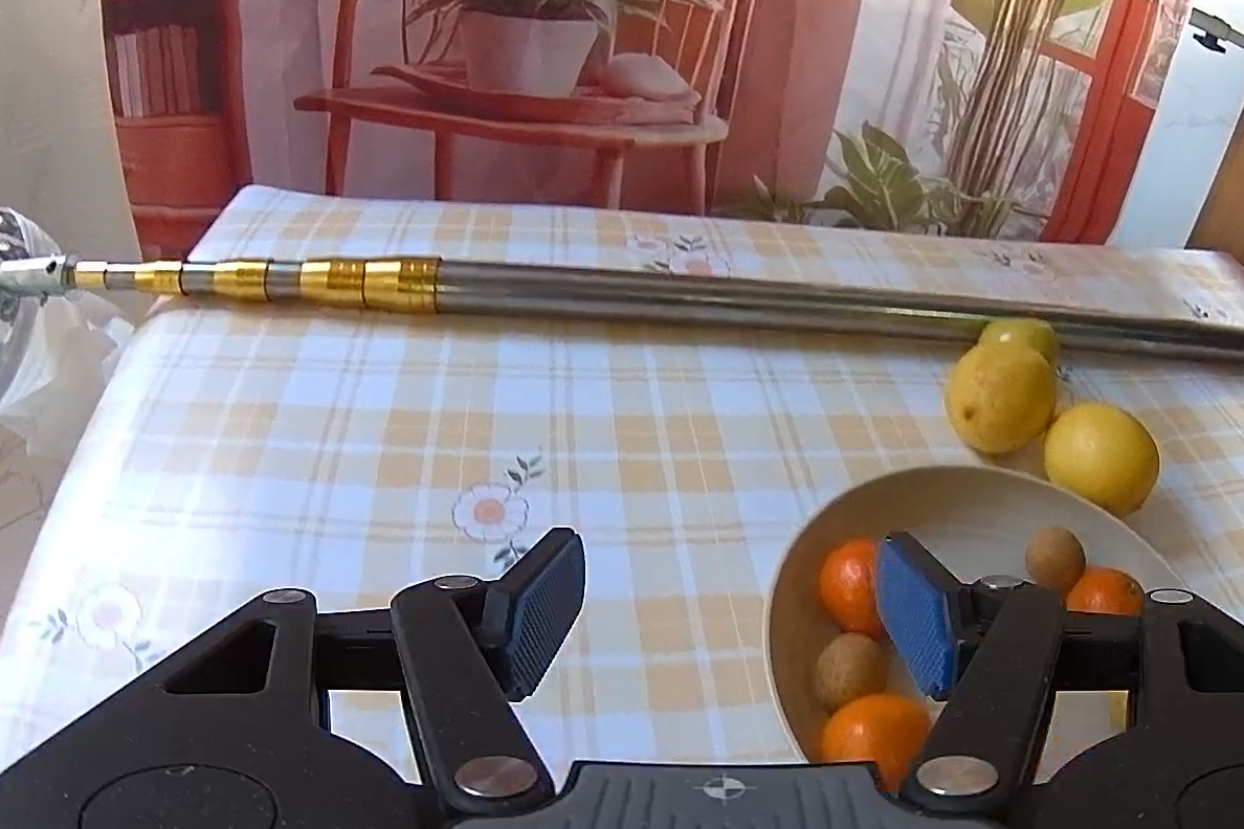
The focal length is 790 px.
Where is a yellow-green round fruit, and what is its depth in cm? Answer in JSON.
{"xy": [1097, 448], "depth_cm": 33.5}
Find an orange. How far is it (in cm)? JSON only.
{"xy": [847, 570], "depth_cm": 26.6}
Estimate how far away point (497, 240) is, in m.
0.476
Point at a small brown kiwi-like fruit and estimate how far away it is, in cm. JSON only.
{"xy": [853, 661], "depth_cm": 24.6}
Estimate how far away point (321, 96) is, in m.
0.719
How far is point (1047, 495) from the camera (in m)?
0.329
